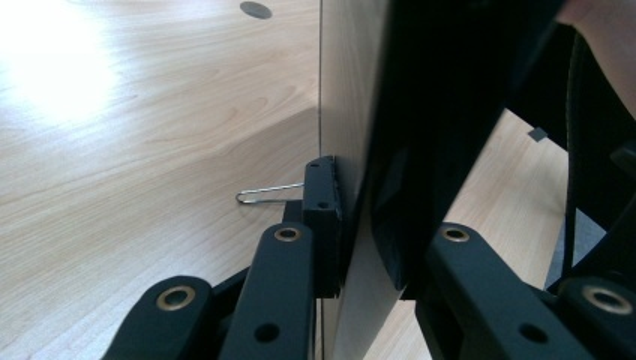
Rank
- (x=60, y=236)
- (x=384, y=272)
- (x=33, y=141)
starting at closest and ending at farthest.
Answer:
(x=384, y=272) → (x=60, y=236) → (x=33, y=141)

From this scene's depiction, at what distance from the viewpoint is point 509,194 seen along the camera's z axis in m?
0.41

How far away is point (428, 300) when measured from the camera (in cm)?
7.4

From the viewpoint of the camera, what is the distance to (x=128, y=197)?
24.9cm

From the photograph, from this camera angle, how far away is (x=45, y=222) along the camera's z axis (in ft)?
0.72

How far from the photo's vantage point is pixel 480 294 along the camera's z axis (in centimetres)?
5.8

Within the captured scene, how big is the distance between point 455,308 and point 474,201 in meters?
0.35

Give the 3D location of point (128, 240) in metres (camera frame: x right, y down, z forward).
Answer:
(-0.134, 0.043, 0.229)

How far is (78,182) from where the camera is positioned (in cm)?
24.4

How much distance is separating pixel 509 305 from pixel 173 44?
422 millimetres

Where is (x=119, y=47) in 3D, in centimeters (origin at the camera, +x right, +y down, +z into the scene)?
(-21.4, -14.3, 34.7)

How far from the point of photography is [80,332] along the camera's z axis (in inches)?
7.45

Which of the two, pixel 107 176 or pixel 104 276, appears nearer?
pixel 104 276

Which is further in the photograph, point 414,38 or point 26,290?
point 26,290

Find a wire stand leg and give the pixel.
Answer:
[266,194]

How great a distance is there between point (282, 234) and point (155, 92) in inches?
12.07

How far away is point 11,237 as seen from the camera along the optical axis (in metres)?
0.21

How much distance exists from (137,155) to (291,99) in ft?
0.59
